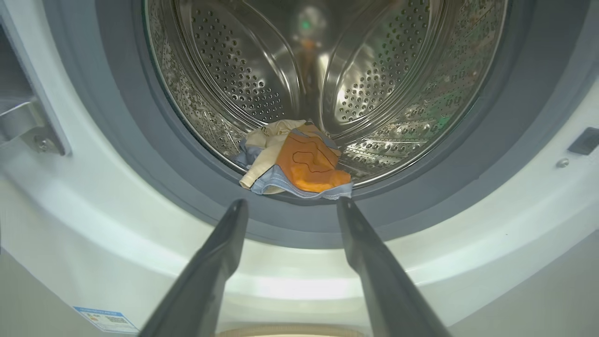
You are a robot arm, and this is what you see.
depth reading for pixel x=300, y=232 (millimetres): 224
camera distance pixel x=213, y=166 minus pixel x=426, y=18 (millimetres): -183
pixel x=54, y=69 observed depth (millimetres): 117
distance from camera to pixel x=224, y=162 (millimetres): 242
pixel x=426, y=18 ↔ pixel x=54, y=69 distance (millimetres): 515
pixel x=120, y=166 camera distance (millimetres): 160
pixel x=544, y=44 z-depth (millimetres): 138
